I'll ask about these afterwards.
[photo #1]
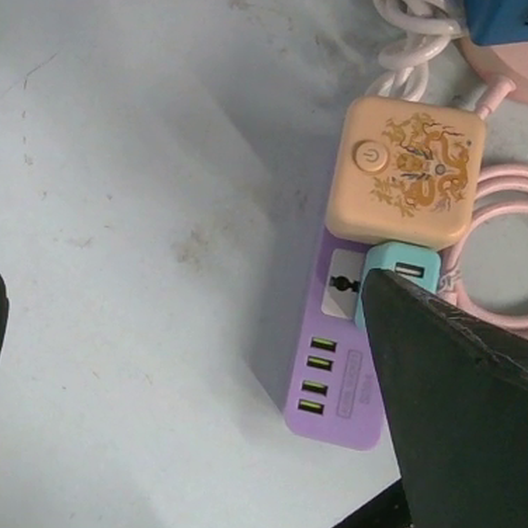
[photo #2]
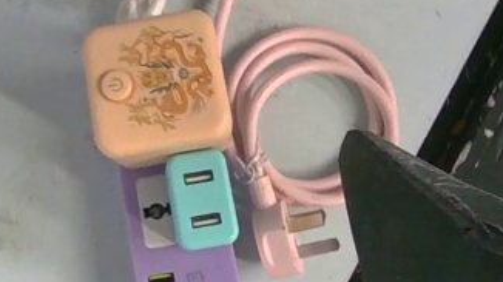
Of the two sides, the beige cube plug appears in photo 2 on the left.
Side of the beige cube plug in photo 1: right.
